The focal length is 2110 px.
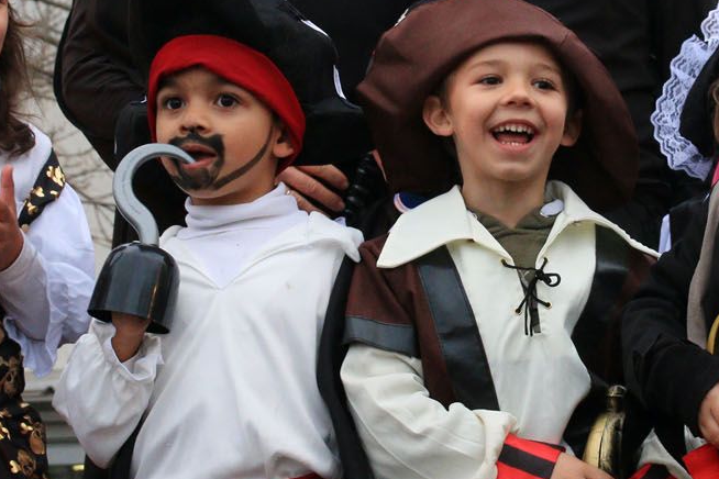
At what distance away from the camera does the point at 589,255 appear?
376cm

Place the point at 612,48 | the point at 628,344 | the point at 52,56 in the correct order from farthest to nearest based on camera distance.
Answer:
1. the point at 52,56
2. the point at 612,48
3. the point at 628,344

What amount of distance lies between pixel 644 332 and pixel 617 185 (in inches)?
20.3

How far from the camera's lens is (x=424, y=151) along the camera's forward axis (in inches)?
154

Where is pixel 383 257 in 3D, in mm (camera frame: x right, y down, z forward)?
(42, 32, 3700)

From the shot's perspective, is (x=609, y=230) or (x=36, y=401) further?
(x=36, y=401)

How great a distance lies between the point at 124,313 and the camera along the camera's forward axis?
138 inches

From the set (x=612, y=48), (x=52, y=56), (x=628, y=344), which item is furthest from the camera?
(x=52, y=56)

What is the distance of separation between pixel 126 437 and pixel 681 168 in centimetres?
130

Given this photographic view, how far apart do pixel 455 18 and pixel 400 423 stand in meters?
0.76

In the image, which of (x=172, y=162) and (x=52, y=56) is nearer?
(x=172, y=162)

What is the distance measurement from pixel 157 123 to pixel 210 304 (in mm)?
377

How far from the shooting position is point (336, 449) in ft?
12.0

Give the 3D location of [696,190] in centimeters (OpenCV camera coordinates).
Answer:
(71, -10, 444)

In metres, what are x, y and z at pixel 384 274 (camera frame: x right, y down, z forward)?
(0.04, 0.06, 3.72)

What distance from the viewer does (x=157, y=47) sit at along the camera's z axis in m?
3.93

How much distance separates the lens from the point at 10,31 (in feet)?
13.8

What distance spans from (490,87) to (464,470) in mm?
699

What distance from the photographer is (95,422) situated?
11.8 ft

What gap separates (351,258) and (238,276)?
0.22m

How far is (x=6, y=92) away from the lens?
4128 millimetres

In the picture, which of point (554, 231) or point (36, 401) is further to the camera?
point (36, 401)

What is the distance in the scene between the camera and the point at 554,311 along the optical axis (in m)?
3.68
